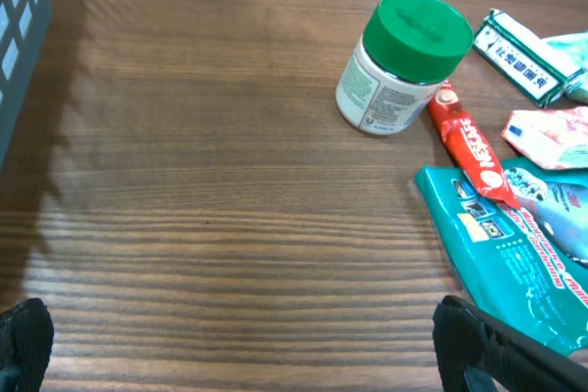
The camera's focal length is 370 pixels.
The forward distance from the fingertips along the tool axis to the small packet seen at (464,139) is 20 centimeters.
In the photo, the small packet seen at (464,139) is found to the right of the gripper.
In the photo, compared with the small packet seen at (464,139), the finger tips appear lower.
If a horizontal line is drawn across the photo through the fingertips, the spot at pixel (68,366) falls below it.
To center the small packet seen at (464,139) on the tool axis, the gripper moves 17 centimeters to the right and 2 centimeters down.
